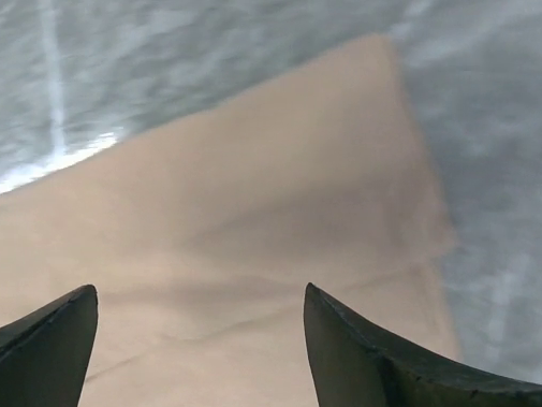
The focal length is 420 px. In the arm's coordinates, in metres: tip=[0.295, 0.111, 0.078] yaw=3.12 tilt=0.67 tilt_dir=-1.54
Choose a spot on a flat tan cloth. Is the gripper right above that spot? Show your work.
Flat tan cloth: at (205, 279)
Where the gripper would land: (210, 252)
Gap right in the image ≈ -0.003 m
Gap up in the image ≈ -0.014 m
Image right, in the arm's axes = (cos(yaw), sin(yaw)) = (cos(3.12), sin(3.12)) = (-1.000, 0.022)
Image up, in the arm's axes = (-sin(yaw), cos(yaw)) = (-0.022, -1.000)
Move = gap right · image right + gap up · image up = -0.003 · (-1.000, 0.022) + (-0.014) · (-0.022, -1.000) = (0.003, 0.014) m
New position = tip + move = (0.295, 0.111) + (0.003, 0.014) = (0.298, 0.125) m
Length of the move = √(0.003² + 0.014²) = 0.014 m
Lined up (within 0.02 m)? 0.014 < 0.02, so yes
